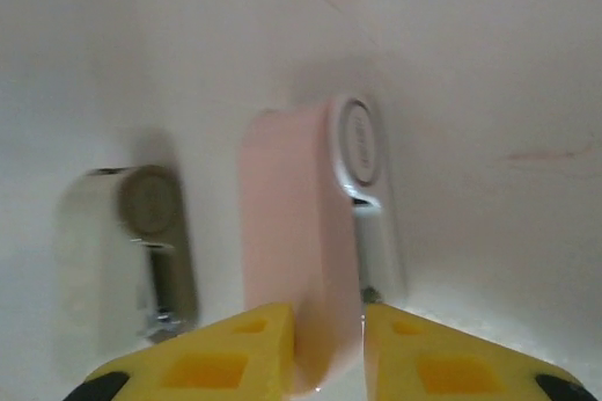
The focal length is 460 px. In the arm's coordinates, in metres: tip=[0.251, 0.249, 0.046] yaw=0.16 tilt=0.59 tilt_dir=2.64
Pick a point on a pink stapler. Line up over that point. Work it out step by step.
Pink stapler: pixel (317, 211)
Spot straight below the gripper: (330, 325)
Offset right in the picture ≈ -0.004 m
Offset up in the picture ≈ 0.023 m
Picture right, in the arm's axes = (cos(yaw), sin(yaw)) = (cos(0.16), sin(0.16)) = (0.987, 0.159)
Picture up, in the arm's axes = (-sin(yaw), cos(yaw)) = (-0.159, 0.987)
Move = offset right * picture right + offset up * picture up = -0.004 * (0.987, 0.159) + 0.023 * (-0.159, 0.987) = (-0.008, 0.022) m
New position = tip + move = (0.251, 0.249) + (-0.008, 0.022) = (0.243, 0.271) m
Length of the move = sqrt((-0.008)^2 + 0.022^2) = 0.023 m
Lined up before the move (within 0.02 m)? 0.023 >= 0.02, so no
